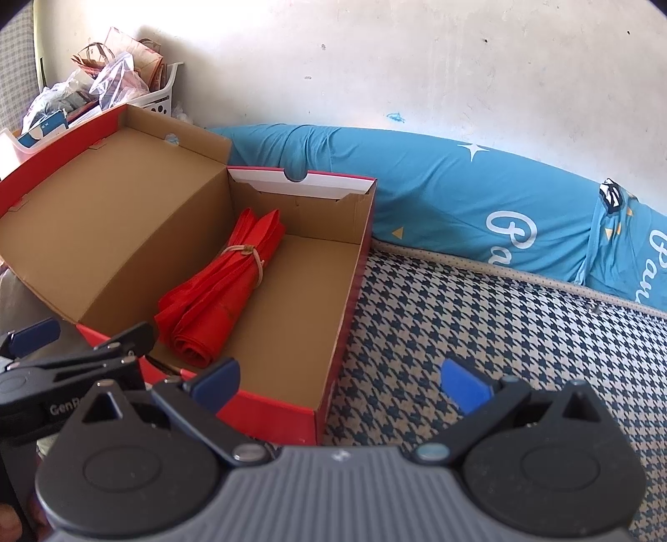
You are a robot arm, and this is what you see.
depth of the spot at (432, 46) roughly 36.3 cm
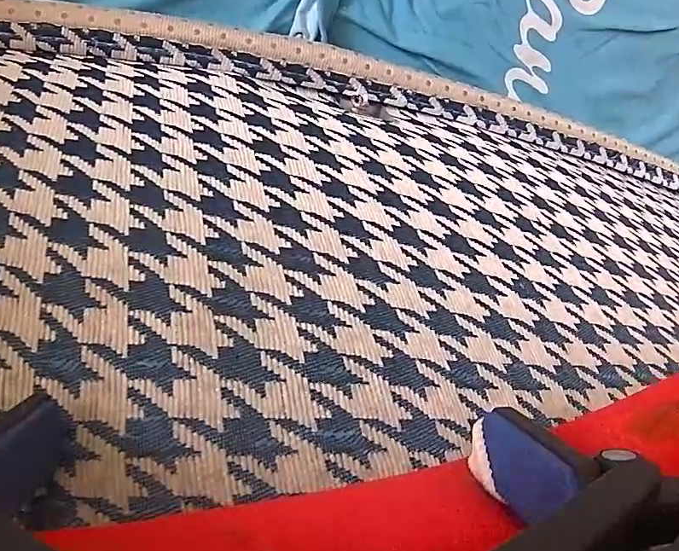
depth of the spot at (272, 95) roughly 30.6 cm
